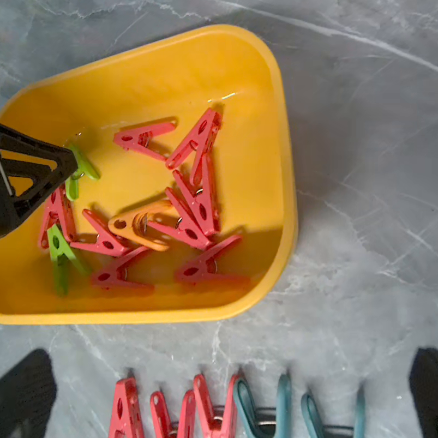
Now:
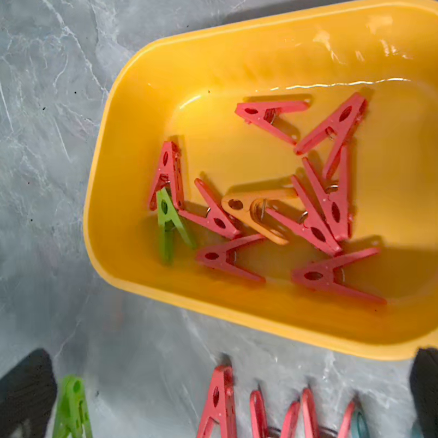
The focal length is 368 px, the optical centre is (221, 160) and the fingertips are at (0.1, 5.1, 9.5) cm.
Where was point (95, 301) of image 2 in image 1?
out of view
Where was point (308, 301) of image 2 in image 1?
[191, 294]
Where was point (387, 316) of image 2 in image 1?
[248, 289]
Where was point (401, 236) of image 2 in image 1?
[259, 221]
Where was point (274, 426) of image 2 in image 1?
[175, 420]
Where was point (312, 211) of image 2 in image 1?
[185, 215]
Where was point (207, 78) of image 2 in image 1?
[84, 115]
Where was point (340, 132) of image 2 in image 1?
[200, 143]
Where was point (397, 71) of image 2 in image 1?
[235, 86]
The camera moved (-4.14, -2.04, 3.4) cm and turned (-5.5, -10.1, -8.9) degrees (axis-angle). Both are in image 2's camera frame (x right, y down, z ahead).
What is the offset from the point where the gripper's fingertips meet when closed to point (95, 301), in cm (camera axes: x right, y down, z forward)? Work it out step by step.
In image 1: out of view, so can't triangulate
Depth by eye ≈ 32.9 cm
Right of the camera ≈ -11.4 cm
Down from the camera ≈ 11.8 cm
Offset = (right, down, depth) - fingertips = (-11.4, 11.8, 32.9) - (0.1, 5.1, 9.5) = (-11.5, 6.7, 23.4) cm
Would closing now pinch that exact spot? no
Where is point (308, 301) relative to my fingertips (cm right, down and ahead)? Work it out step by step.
In image 1: (191, 294)
Lens distortion: small
With the camera's turn undone = (191, 294) rotated by (5.5, 10.1, 8.9) degrees = (239, 254)
Disparity in x = 239 - 308 = -69 px
Pixels from centre = 239 - 221 = 18 px
Depth = (focal length × move right - pixels from centre × move ahead) / disparity = (368 × (-4.14) - 18 × 3.4) / (-69) = (-1523.52 - 61.2) / (-69) = -1584.72 / (-69) = 23.0 cm
Right of the camera ≈ 5.4 cm
Down from the camera ≈ 8.2 cm
Offset = (right, down, depth) - fingertips = (5.4, 8.2, 23.0) - (0.1, 5.1, 9.5) = (5.3, 3.1, 13.5) cm
Would closing now pinch that exact spot? no
